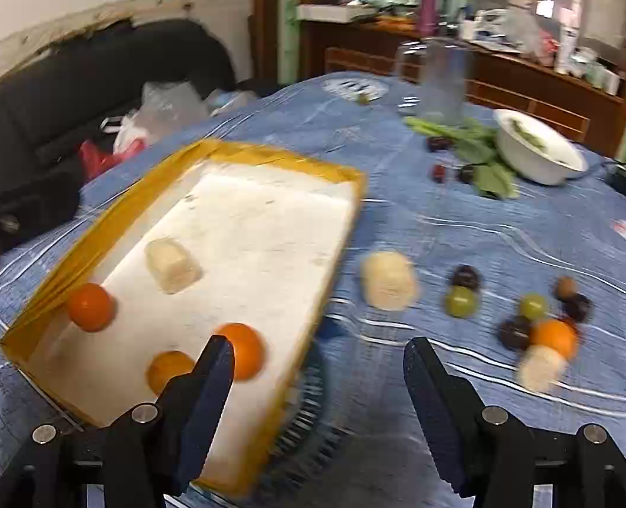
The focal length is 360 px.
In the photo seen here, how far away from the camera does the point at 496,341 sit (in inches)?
9.42

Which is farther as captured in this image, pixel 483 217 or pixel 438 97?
pixel 438 97

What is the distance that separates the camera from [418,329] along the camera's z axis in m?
0.25

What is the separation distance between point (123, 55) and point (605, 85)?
5.060 feet

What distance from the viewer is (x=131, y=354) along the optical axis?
222mm

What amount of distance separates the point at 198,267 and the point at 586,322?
1.121 feet

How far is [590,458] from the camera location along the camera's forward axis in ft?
0.18

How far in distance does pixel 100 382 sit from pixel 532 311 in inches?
12.70

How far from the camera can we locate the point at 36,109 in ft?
2.40

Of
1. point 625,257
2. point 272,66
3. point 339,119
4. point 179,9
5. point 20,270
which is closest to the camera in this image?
point 20,270

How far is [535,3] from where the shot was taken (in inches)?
104.50

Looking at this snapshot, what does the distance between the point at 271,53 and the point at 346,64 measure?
46.8 centimetres

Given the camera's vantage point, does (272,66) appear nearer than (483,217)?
No

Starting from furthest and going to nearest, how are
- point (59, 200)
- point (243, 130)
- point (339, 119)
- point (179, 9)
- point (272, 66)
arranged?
point (272, 66) > point (179, 9) > point (339, 119) > point (243, 130) > point (59, 200)

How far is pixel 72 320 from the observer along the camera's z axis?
0.715 feet

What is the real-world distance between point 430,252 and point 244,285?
6.19 inches

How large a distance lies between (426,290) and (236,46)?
1.69 m

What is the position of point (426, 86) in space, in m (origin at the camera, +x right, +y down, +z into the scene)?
(0.176, -0.260, 0.500)

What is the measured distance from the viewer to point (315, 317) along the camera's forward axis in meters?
0.22

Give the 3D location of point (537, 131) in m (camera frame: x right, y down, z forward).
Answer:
(0.342, -0.185, 0.451)

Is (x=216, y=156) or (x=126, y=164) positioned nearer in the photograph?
(x=216, y=156)

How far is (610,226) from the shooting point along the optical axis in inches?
14.22

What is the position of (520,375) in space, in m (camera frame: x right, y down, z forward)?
(0.143, 0.084, 0.210)
